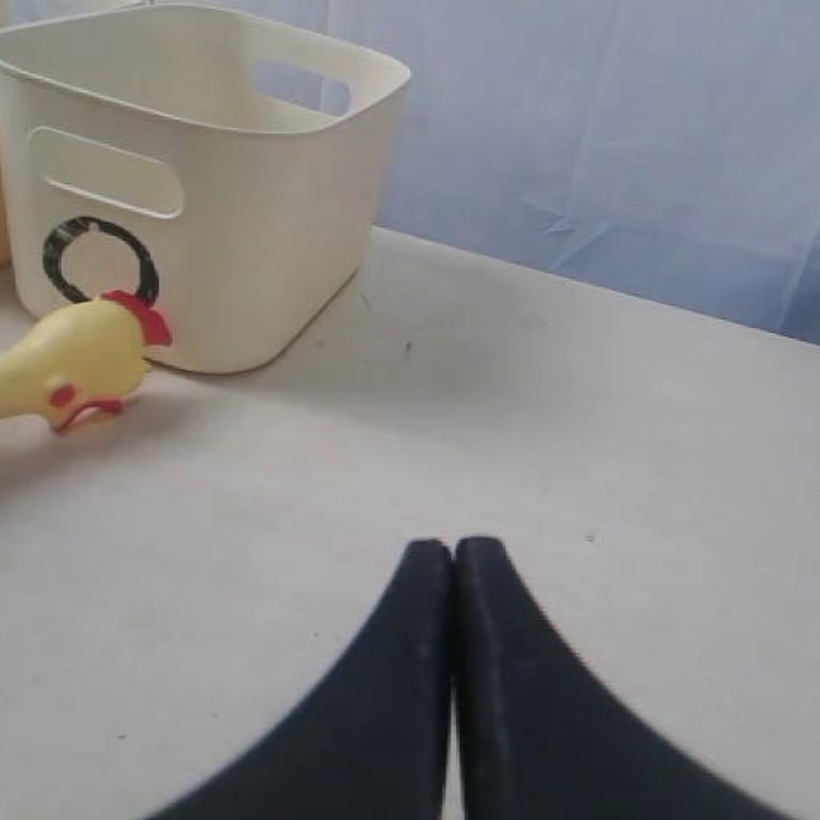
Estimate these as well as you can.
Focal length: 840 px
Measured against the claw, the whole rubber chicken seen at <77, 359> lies left.
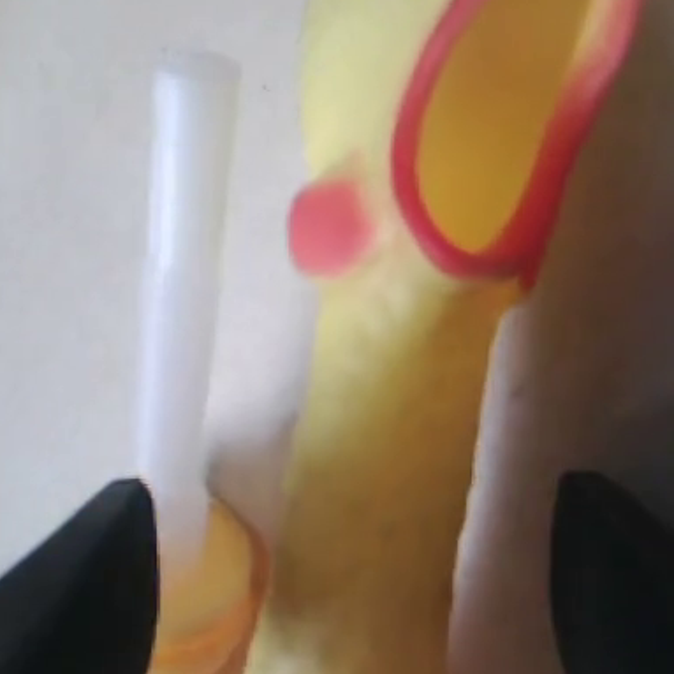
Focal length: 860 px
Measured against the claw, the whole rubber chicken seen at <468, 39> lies right.
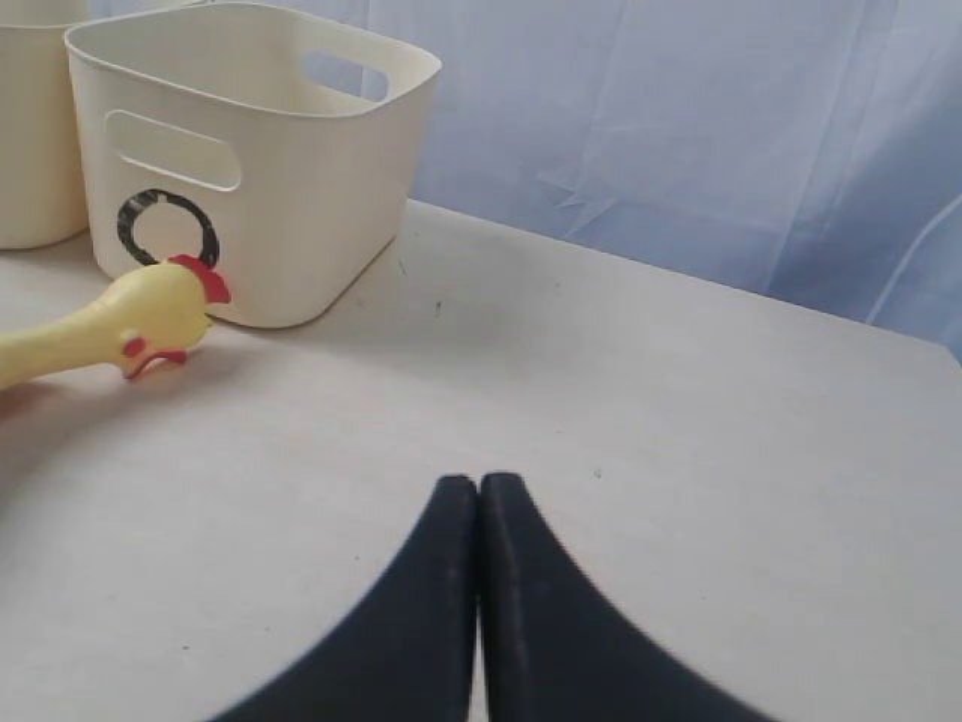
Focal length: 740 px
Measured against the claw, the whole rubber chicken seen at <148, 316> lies left.
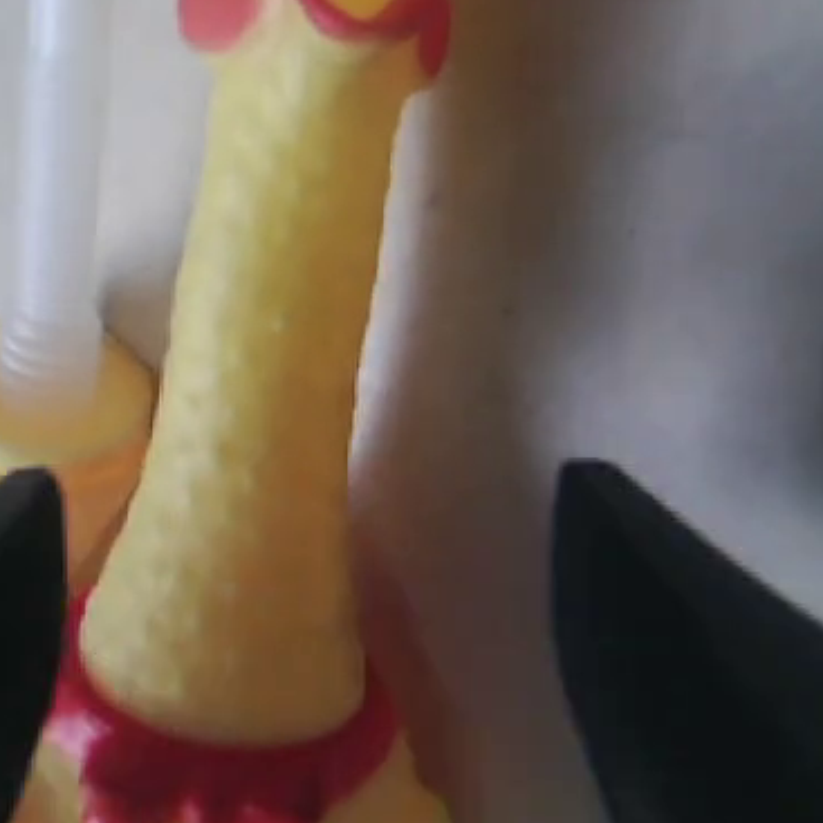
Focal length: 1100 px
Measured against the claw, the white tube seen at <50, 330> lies left.
